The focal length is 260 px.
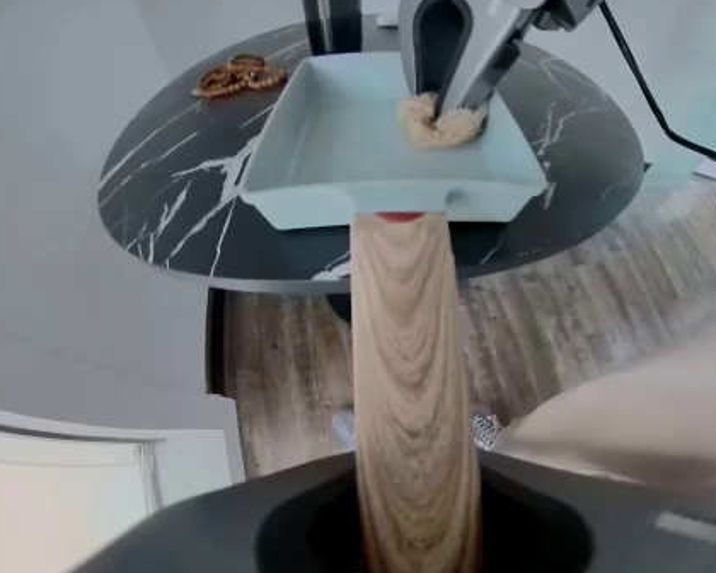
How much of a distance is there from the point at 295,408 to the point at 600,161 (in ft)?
3.01

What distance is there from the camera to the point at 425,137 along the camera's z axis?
0.545ft

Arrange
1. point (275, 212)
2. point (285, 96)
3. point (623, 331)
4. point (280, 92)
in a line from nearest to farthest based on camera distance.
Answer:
point (275, 212) < point (285, 96) < point (280, 92) < point (623, 331)

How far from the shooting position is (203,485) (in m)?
0.57

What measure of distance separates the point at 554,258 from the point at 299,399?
1141 mm

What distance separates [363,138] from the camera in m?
0.19

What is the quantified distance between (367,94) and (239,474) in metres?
0.99

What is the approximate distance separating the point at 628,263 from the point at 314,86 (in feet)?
4.72

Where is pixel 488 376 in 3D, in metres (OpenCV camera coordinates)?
(0.420, 0.291, 0.732)

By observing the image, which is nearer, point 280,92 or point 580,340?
point 280,92

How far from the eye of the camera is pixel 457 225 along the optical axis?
148 millimetres

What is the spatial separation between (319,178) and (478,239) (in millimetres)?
113

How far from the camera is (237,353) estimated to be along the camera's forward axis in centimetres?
89.6

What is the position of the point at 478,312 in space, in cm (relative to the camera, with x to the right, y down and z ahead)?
(42.0, 8.8, 83.3)

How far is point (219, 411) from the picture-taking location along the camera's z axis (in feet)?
2.43

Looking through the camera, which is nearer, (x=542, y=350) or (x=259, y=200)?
(x=259, y=200)

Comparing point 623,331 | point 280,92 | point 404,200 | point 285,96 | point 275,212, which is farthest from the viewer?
point 623,331

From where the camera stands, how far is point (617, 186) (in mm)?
154

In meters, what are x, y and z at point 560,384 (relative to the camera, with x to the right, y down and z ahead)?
(0.686, 0.331, 0.669)

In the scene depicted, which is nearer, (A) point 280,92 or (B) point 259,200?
(B) point 259,200

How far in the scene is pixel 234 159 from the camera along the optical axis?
0.21 meters

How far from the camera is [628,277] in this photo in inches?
31.08

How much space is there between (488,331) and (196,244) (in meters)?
0.86
